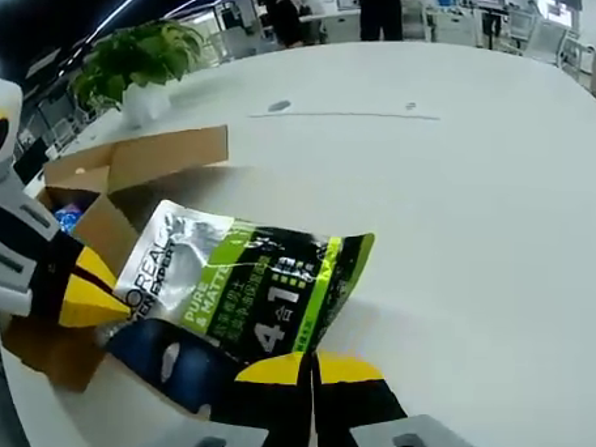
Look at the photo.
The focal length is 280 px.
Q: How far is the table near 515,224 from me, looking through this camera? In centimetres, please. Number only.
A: 17.0
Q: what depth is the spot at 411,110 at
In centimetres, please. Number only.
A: 33.2
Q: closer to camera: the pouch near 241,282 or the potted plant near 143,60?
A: pouch
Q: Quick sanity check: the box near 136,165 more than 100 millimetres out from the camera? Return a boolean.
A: True
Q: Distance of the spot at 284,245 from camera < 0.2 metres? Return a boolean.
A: True
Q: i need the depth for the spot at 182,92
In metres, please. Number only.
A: 0.817
